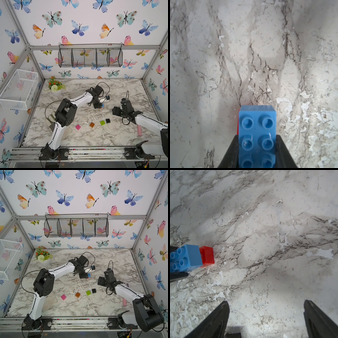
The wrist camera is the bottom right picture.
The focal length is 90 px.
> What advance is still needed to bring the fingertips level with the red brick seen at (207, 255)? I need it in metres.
0.090 m
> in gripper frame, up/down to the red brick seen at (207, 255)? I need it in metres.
0.007 m up
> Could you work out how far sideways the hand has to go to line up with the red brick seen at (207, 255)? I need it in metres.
0.106 m to the left
